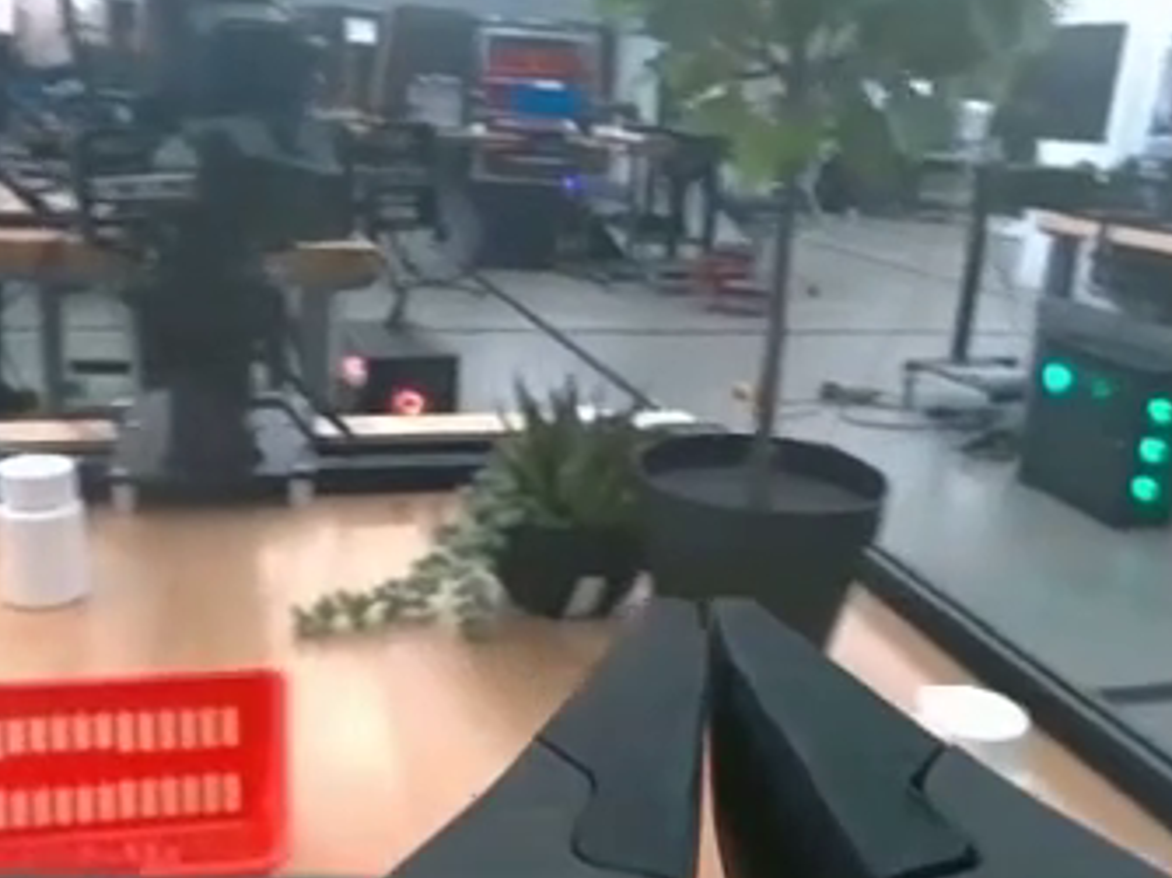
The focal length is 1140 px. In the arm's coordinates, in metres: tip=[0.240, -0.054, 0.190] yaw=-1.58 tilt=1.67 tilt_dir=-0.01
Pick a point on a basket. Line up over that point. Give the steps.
Basket: pixel (85, 778)
Spot straight below the gripper: below the picture
Error right in the picture ≈ -0.174 m
Error up in the picture ≈ 0.252 m
Picture right, in the arm's axes = (cos(yaw), sin(yaw)) = (cos(-1.58), sin(-1.58)) = (-0.009, -1.000)
Picture up, in the arm's axes = (-sin(yaw), cos(yaw)) = (1.000, -0.009)
Move = error right * picture right + error up * picture up = -0.174 * (-0.009, -1.000) + 0.252 * (1.000, -0.009) = (0.254, 0.172) m
Target = tip + move = (0.240, -0.054) + (0.254, 0.172) = (0.494, 0.118) m
Distance to move = sqrt(0.254^2 + 0.172^2) = 0.307 m
Lined up to begin with (within 0.02 m)? 0.307 >= 0.02, so no
